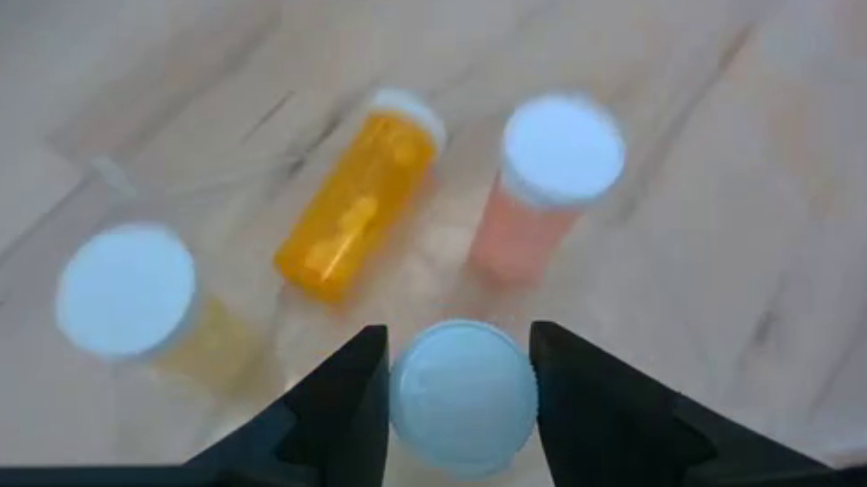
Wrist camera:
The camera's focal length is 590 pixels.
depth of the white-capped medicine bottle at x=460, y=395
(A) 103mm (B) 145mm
A
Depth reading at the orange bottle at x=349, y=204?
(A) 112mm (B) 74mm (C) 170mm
C
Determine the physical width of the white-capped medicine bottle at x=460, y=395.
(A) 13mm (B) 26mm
B
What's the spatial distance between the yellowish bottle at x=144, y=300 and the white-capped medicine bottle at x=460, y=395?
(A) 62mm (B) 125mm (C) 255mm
A
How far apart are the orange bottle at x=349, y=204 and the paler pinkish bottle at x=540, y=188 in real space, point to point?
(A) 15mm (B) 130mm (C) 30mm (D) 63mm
D
